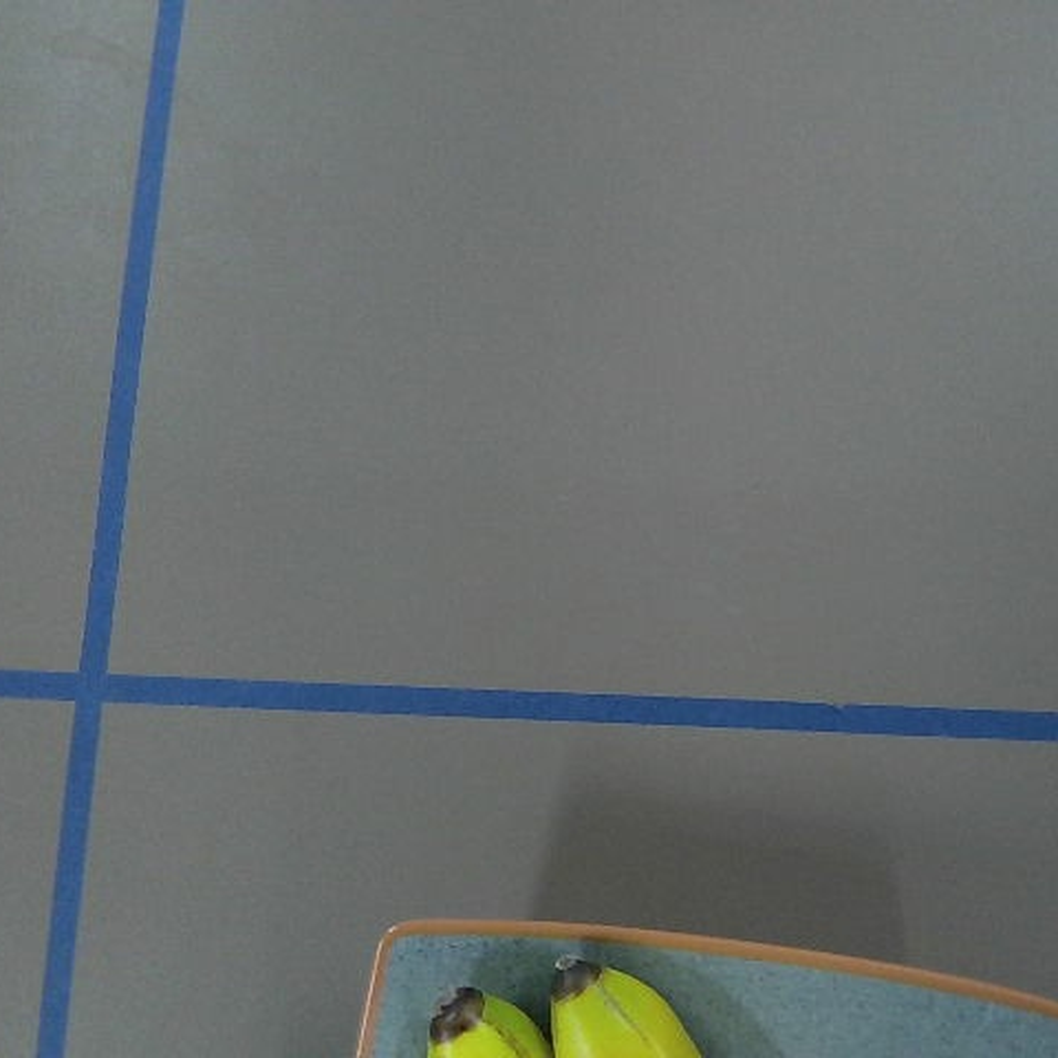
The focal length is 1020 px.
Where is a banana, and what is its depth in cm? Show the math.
Position in the image: (607, 1015)
Opposite edges: (552, 1007), (668, 1007)
Span in pixels = 668 - 552 = 116 px
Actual span: about 3.4 cm
Distance = focal length * actual span / span in pixels = 1020 * 3.4 / 116 = 29.9 cm
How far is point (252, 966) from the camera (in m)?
0.361
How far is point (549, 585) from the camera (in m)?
0.375
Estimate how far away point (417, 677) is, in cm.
37.2
